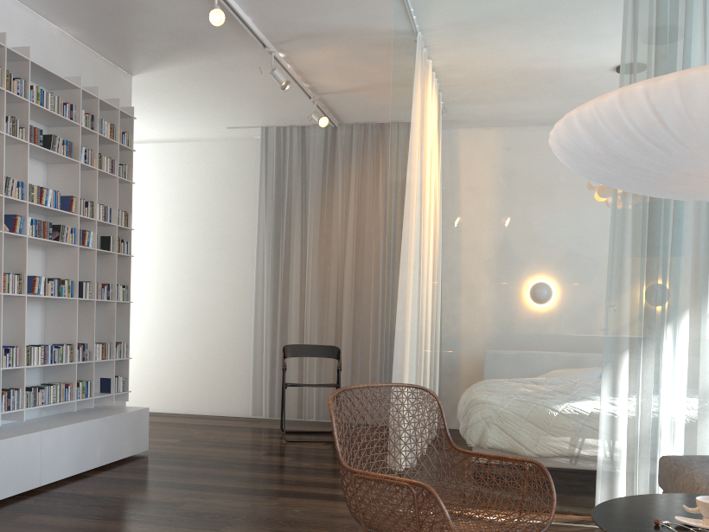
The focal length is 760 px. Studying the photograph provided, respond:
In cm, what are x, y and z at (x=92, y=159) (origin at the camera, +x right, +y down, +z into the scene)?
(-168, -68, 496)

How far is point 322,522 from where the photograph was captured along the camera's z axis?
141 inches

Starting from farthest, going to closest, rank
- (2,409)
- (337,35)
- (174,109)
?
1. (174,109)
2. (337,35)
3. (2,409)

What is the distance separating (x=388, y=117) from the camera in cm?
692

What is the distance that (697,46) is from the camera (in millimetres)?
3757

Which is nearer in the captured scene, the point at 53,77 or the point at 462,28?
the point at 462,28

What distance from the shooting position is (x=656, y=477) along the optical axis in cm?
363

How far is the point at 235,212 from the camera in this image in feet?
25.2

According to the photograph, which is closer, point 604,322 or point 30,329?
point 604,322

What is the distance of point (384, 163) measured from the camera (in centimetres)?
704

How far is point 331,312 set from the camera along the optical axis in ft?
23.2

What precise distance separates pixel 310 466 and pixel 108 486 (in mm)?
1360

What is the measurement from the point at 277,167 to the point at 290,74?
1.56m

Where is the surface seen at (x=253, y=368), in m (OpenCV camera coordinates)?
(-0.95, 0.97, 7.16)

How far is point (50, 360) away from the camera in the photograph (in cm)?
443

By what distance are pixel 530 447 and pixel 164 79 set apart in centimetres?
395

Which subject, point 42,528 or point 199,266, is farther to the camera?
point 199,266

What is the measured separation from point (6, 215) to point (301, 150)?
3.47 metres

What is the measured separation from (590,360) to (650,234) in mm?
658

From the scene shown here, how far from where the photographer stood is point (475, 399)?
12.6 feet

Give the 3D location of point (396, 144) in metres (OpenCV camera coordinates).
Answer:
(0.21, -0.62, 4.01)

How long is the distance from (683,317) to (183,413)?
17.4 ft

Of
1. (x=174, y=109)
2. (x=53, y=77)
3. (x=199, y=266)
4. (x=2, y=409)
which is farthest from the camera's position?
(x=199, y=266)
